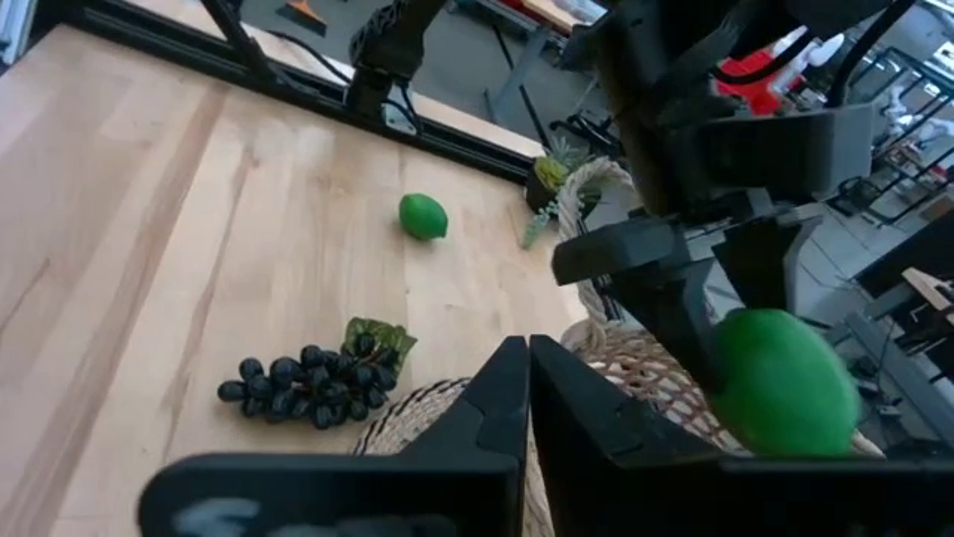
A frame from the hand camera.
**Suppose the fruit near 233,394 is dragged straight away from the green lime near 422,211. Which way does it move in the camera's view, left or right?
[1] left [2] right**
[1] left

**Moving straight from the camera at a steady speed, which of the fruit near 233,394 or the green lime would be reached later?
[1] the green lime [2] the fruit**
[1] the green lime

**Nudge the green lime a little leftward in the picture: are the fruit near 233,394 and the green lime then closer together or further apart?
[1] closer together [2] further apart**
[1] closer together

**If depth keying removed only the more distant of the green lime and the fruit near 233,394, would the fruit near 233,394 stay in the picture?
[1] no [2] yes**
[2] yes

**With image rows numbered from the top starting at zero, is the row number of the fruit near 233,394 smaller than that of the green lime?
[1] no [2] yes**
[1] no

